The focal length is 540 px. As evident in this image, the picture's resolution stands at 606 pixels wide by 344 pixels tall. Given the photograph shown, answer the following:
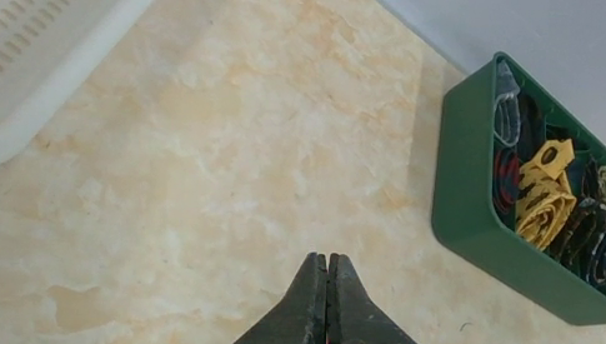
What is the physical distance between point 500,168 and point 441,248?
0.336 ft

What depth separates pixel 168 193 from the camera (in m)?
0.401

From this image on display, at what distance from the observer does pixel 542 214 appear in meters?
0.546

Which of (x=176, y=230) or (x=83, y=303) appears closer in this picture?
(x=83, y=303)

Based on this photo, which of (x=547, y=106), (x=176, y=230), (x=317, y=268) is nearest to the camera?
(x=317, y=268)

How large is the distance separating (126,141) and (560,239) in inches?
17.60

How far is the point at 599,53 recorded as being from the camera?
0.684 meters

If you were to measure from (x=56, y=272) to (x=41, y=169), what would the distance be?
0.068 meters

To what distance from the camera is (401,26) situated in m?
0.667

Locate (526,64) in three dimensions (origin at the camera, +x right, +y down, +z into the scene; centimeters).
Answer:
(30.4, -14.6, 72.6)

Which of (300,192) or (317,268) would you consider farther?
(300,192)

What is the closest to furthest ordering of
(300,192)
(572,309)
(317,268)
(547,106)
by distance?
(317,268), (300,192), (572,309), (547,106)

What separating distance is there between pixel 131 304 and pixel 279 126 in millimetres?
205

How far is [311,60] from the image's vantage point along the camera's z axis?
0.547 metres

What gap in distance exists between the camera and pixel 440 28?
2.303 ft

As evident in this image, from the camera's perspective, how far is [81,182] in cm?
36.7

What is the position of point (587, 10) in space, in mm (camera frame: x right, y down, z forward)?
(341, -193, 637)

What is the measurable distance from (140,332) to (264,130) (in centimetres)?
20.1

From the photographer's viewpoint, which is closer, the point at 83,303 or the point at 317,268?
the point at 317,268

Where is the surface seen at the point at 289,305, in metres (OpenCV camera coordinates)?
(-0.003, 0.026, 0.105)

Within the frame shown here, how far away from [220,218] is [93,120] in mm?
115

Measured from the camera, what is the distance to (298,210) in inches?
18.34

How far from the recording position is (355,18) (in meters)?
0.616
